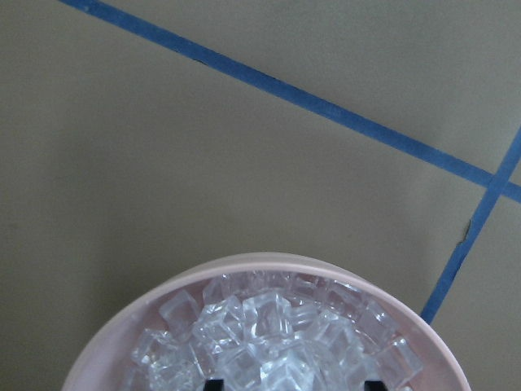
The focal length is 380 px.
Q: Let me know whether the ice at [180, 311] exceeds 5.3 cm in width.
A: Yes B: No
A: B: No
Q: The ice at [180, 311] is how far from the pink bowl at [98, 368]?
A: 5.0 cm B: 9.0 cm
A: A: 5.0 cm
